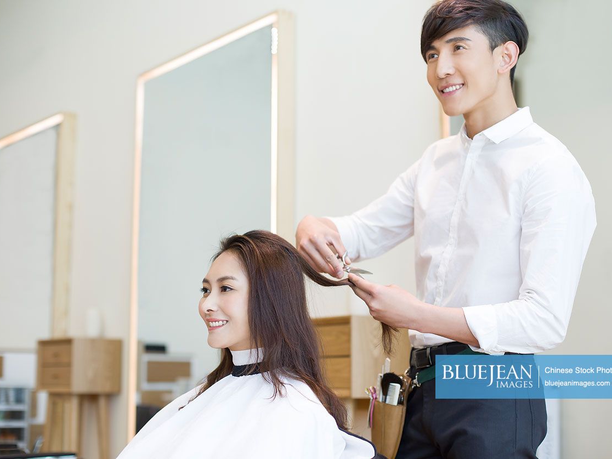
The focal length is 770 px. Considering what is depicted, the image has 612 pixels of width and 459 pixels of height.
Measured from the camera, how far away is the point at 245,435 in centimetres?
162

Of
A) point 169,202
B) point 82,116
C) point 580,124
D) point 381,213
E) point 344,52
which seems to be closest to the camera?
point 381,213

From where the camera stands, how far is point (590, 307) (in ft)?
7.68

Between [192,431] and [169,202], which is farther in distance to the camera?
[169,202]

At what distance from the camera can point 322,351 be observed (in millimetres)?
1923

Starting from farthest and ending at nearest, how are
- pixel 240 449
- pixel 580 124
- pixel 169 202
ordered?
pixel 169 202
pixel 580 124
pixel 240 449

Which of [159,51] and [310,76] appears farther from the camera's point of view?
[159,51]

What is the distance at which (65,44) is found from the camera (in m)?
4.94

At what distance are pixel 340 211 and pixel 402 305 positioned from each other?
1635 mm

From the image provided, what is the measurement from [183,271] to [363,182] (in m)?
1.10

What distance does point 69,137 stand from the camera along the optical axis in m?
4.70

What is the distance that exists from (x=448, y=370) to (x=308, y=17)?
217 cm

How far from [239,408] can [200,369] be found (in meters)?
1.80

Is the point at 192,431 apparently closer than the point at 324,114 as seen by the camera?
Yes

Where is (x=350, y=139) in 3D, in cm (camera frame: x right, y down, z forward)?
(19, -37, 319)

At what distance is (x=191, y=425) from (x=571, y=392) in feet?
4.16

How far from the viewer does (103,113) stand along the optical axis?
14.8 feet

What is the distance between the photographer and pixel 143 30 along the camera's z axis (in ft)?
14.1

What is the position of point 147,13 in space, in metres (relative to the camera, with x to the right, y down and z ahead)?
(-0.88, -1.20, 4.29)

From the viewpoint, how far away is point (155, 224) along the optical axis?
13.1 feet

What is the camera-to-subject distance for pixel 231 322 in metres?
1.81

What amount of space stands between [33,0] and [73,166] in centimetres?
139

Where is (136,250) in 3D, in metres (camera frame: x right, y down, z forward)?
(-0.90, 0.11, 4.10)
